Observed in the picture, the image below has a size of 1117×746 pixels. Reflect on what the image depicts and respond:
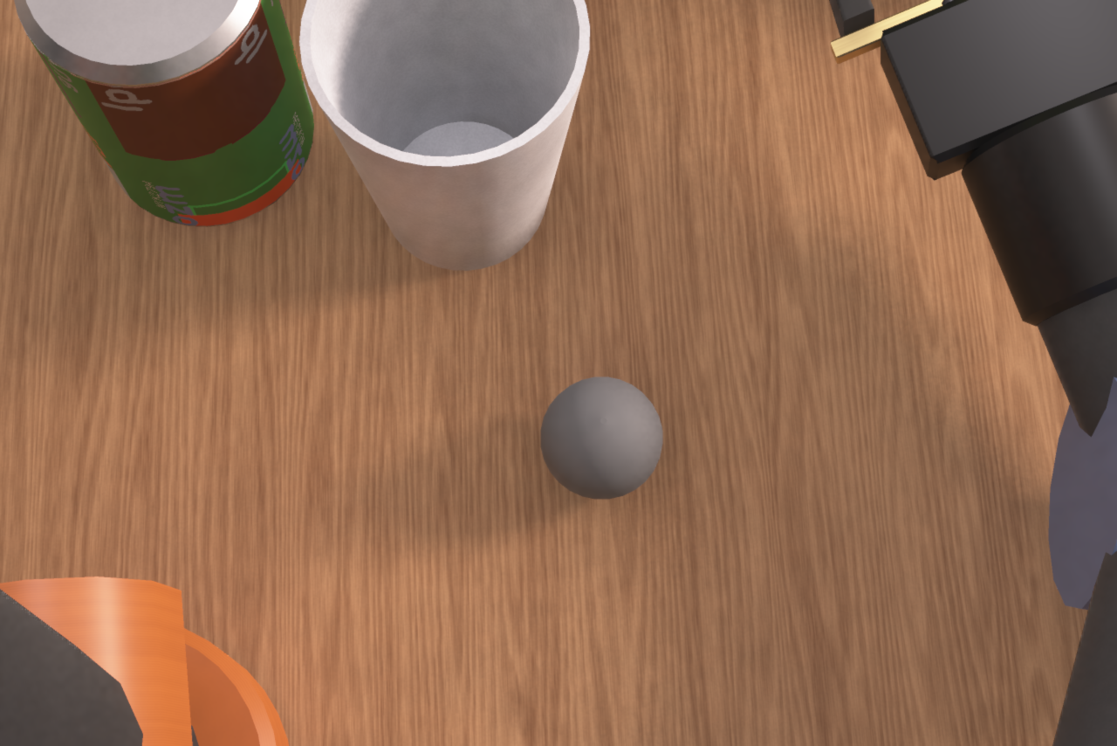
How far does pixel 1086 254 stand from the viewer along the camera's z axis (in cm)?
46.2

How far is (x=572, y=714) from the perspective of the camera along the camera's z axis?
50.3 cm

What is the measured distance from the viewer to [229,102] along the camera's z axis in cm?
48.1

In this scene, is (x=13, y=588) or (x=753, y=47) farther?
(x=753, y=47)

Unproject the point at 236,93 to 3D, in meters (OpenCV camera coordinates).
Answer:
(-0.098, -0.085, 0.480)

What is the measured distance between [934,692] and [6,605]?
320 millimetres

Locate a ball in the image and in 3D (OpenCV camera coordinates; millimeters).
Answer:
(601, 438), at (13, 20, 491)

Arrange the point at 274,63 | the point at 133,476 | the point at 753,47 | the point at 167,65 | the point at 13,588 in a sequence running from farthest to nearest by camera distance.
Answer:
the point at 753,47
the point at 133,476
the point at 274,63
the point at 167,65
the point at 13,588

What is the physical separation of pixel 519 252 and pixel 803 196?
10.2 cm

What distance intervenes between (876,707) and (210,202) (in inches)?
10.80

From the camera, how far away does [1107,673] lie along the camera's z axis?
0.402m

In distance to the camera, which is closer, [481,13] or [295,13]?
[481,13]

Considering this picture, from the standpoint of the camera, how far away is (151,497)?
0.525 metres

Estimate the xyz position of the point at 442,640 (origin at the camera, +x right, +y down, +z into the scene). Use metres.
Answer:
(-0.038, 0.086, 0.510)

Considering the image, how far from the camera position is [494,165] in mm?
450

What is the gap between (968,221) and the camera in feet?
1.828

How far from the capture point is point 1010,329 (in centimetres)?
54.5

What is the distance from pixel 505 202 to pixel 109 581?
0.170 metres
